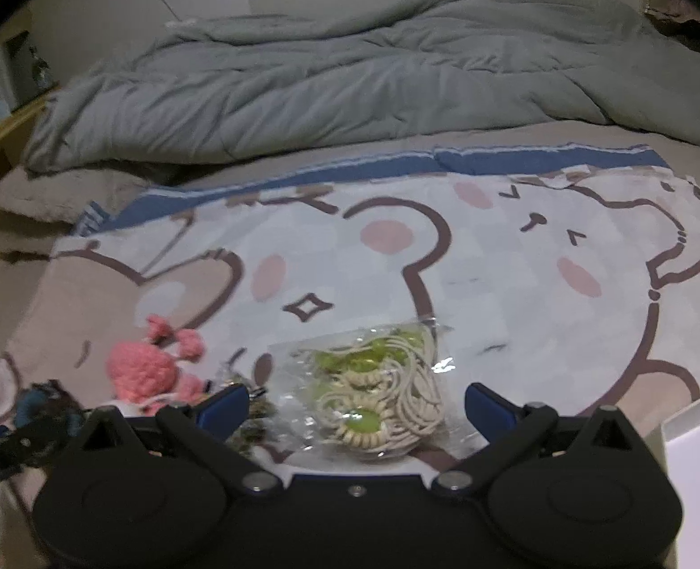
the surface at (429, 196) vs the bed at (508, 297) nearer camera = The bed at (508, 297)
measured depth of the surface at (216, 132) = 45.0 cm
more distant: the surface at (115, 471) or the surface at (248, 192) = The surface at (248, 192)
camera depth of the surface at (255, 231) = 30.5 cm
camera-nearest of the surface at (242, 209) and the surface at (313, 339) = The surface at (313, 339)
